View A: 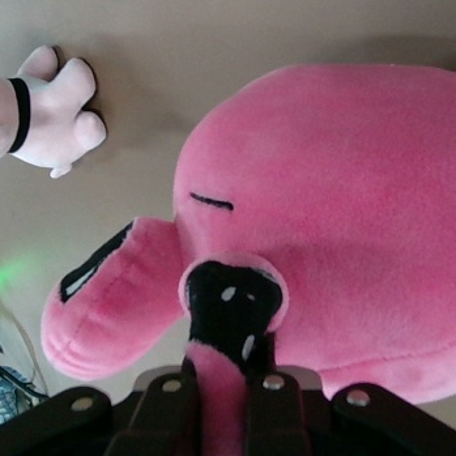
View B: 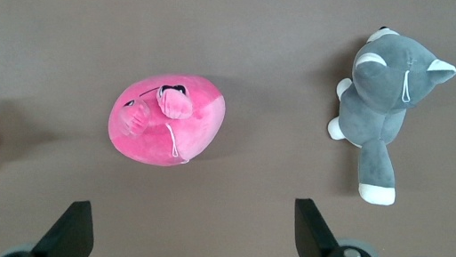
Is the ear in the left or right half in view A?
Left.

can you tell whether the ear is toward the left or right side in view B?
Right.

